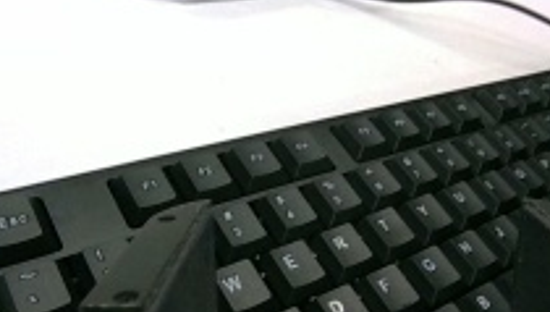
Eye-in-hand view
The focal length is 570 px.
<question>letter keys visible? (Y/N)</question>
<answer>Y</answer>
<question>Order the point at (433, 281) and the point at (273, 9) by distance to the camera: which is closest?</question>
<answer>the point at (433, 281)</answer>
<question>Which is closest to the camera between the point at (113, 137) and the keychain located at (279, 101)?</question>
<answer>I can't spot any keychain.</answer>
<question>Between the point at (216, 161) and the point at (543, 27), what's the distance? [mm] Roughly is fine.</question>
<answer>300 millimeters</answer>
